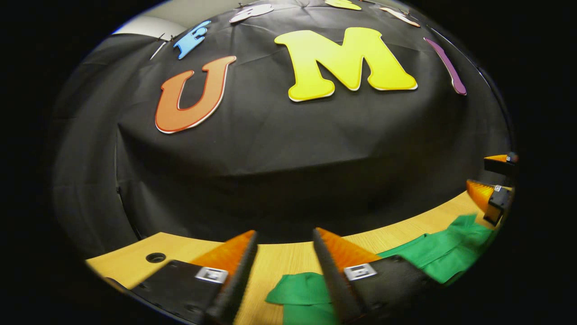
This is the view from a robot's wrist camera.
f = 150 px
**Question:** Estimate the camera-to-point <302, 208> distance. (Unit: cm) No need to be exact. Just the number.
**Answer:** 29

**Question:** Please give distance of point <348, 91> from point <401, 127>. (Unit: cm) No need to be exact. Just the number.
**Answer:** 14

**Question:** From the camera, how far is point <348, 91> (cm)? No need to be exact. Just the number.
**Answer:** 25

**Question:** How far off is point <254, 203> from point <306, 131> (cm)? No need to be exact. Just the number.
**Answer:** 20

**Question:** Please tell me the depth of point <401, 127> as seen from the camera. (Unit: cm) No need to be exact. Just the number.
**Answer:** 23

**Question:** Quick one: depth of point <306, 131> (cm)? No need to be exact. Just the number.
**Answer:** 27

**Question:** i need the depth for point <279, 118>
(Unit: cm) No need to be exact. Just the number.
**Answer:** 27

